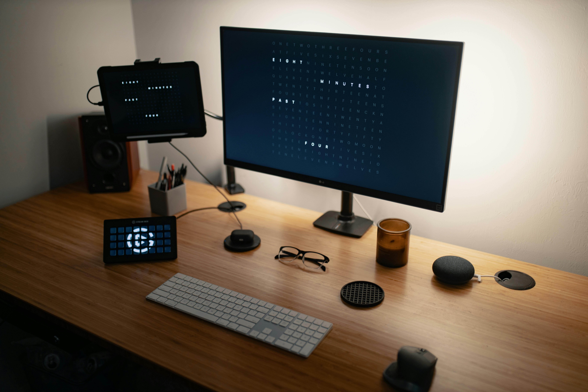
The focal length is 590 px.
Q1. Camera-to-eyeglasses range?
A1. ~1.4 m

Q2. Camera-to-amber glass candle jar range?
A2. ~1.4 m

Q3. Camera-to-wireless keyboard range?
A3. ~1.2 m

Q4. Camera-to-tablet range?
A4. ~1.5 m

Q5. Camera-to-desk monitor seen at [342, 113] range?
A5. ~1.4 m

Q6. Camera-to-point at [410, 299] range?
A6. ~1.3 m

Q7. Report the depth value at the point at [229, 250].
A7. ~1.5 m

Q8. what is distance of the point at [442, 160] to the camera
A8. ~1.3 m

